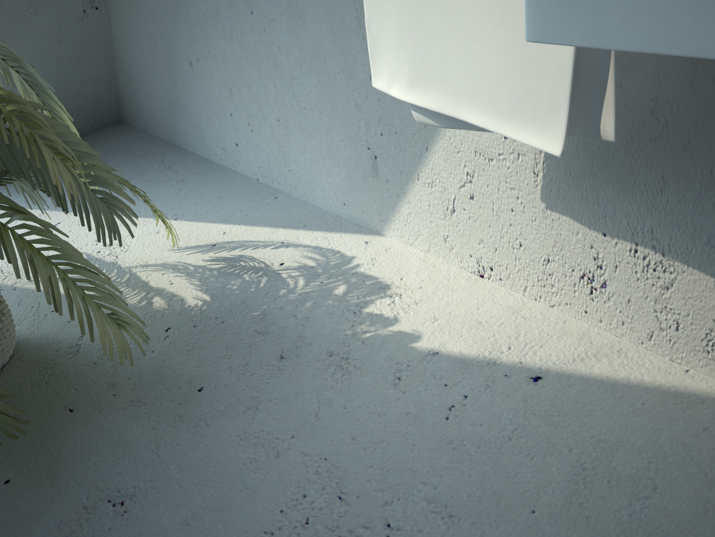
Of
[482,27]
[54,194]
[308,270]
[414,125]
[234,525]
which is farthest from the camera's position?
[308,270]

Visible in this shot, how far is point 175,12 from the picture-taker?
2054 millimetres

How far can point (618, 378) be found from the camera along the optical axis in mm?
1147

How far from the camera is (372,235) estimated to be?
1.73 meters

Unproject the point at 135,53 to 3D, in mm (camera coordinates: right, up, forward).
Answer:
(-880, 852, 2490)

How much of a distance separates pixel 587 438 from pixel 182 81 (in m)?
1.86

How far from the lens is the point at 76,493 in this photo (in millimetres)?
1135

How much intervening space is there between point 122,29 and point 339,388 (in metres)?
1.92

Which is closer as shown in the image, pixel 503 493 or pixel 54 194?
pixel 503 493

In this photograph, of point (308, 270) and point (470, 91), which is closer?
point (470, 91)

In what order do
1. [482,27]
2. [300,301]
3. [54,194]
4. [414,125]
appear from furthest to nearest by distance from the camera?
[300,301] > [414,125] > [54,194] > [482,27]

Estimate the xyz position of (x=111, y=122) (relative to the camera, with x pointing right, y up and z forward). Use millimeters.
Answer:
(-1179, 700, 3007)

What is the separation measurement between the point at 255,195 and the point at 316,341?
0.84 metres

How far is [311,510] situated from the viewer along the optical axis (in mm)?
1021

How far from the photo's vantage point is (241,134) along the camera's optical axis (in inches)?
82.8

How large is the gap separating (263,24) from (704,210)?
120cm

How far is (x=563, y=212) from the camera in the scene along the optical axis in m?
1.20

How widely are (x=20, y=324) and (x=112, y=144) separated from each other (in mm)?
1335

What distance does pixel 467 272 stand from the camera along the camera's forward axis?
1.51m

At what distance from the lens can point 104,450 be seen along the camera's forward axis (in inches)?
47.7

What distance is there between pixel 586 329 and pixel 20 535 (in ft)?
3.65

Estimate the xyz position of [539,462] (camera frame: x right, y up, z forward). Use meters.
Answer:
(0.30, -0.32, 1.02)
